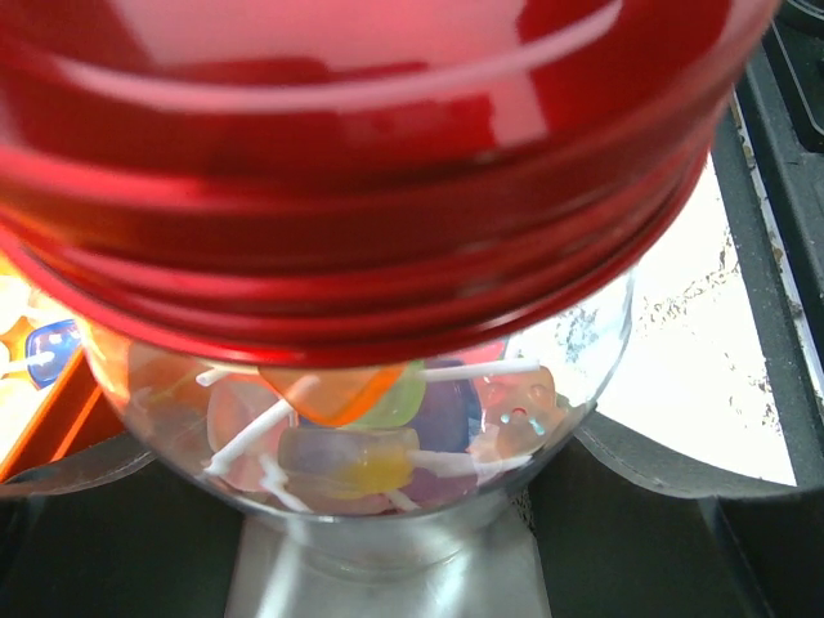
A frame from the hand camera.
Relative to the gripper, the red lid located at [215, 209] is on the left.
